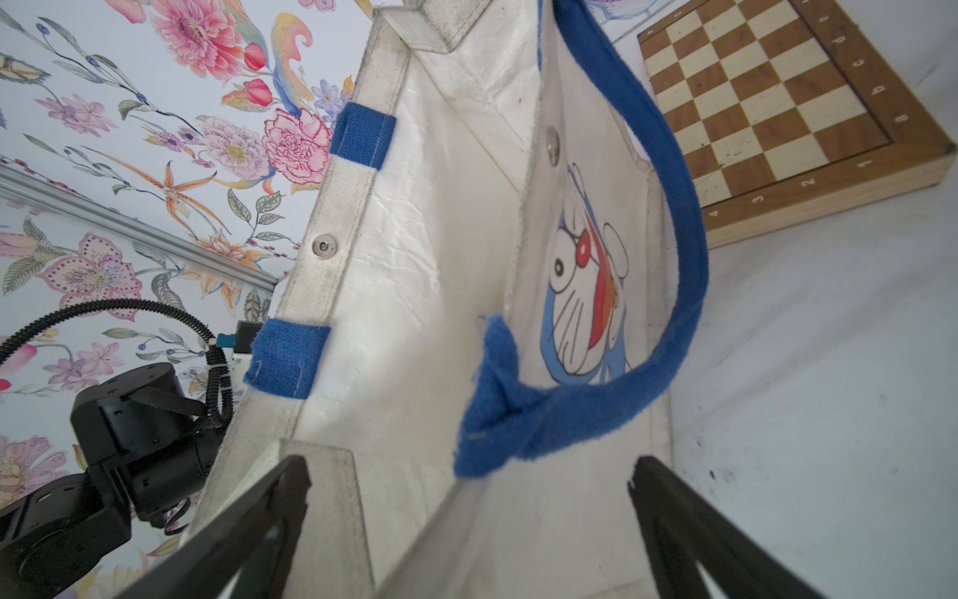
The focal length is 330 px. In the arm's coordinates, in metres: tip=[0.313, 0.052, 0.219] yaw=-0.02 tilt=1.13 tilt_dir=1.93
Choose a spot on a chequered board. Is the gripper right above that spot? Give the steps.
Chequered board: at (766, 115)
Where the gripper would land: (650, 493)
Offset right in the picture ≈ 0.145 m
Offset up in the picture ≈ 0.226 m
Picture right, in the arm's axes = (cos(yaw), sin(yaw)) = (cos(-0.02), sin(-0.02)) = (1.000, -0.020)
Picture up, in the arm's axes = (-sin(yaw), cos(yaw)) = (0.020, 1.000)
Move = offset right × picture right + offset up × picture up = 0.145 × (1.000, -0.020) + 0.226 × (0.020, 1.000) = (0.150, 0.223) m
New position = tip + move = (0.313, 0.052) + (0.150, 0.223) = (0.463, 0.275) m
Length of the move = √(0.150² + 0.223²) = 0.269 m
Lined up (within 0.02 m)? 0.269 ≥ 0.02, so no
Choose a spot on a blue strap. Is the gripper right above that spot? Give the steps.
Blue strap: at (364, 128)
Where the gripper would land: (650, 493)
Offset right in the picture ≈ -0.081 m
Offset up in the picture ≈ 0.198 m
Picture right, in the arm's axes = (cos(yaw), sin(yaw)) = (cos(-0.02), sin(-0.02)) = (1.000, -0.020)
Picture up, in the arm's axes = (-sin(yaw), cos(yaw)) = (0.020, 1.000)
Move = offset right × picture right + offset up × picture up = -0.081 × (1.000, -0.020) + 0.198 × (0.020, 1.000) = (-0.077, 0.200) m
New position = tip + move = (0.313, 0.052) + (-0.077, 0.200) = (0.236, 0.252) m
Length of the move = √((-0.077)² + 0.200²) = 0.214 m
Lined up (within 0.02 m)? 0.214 ≥ 0.02, so no
